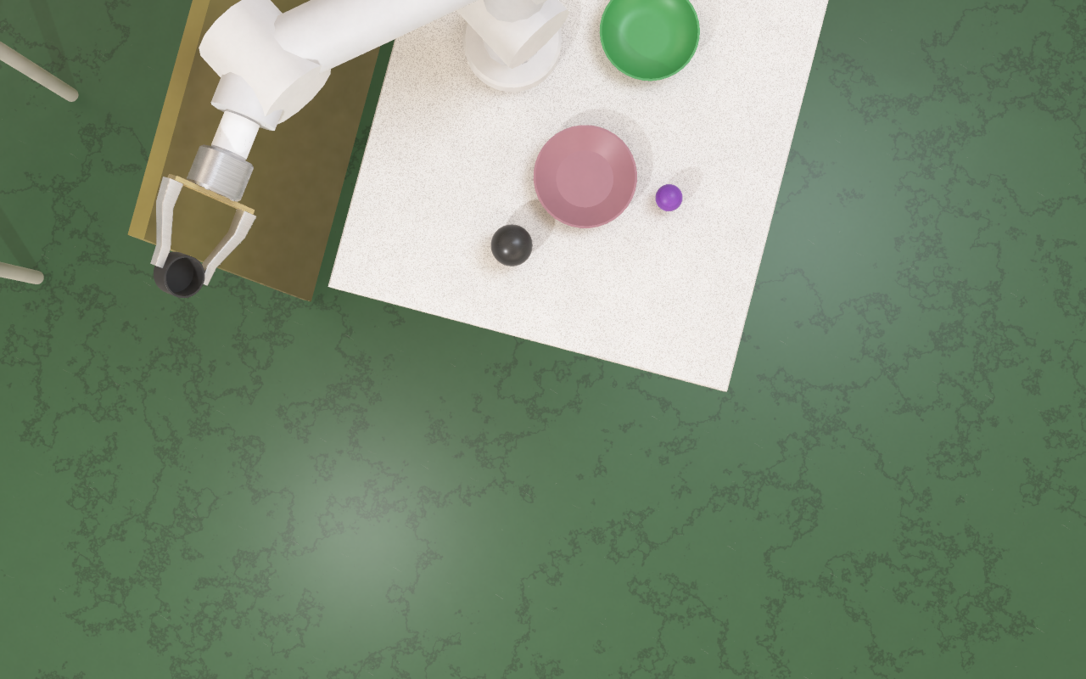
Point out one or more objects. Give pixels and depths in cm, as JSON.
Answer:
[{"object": "cap", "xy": [180, 275], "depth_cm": 155.3}]

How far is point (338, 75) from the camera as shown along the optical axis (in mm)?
2426

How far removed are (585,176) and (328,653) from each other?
1.31 meters

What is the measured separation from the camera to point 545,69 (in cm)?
181.6

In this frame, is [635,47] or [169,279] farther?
[635,47]

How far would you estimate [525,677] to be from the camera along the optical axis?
8.879 ft

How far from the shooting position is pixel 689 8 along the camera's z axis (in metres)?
1.83

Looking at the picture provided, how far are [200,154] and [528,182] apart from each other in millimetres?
486

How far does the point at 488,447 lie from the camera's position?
272.4 centimetres

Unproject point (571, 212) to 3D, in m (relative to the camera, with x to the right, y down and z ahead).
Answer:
(0.039, -0.173, 1.833)

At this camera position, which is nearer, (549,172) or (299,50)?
(299,50)

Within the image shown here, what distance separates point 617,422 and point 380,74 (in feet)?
2.82

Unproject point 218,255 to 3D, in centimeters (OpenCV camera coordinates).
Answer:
(-37.6, -9.7, 155.7)

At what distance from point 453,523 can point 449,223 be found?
102.4cm

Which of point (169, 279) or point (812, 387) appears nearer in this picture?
point (169, 279)

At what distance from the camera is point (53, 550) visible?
8.914 feet

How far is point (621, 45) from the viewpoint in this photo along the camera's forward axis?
1.85 meters

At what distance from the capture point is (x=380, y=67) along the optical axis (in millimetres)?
2753
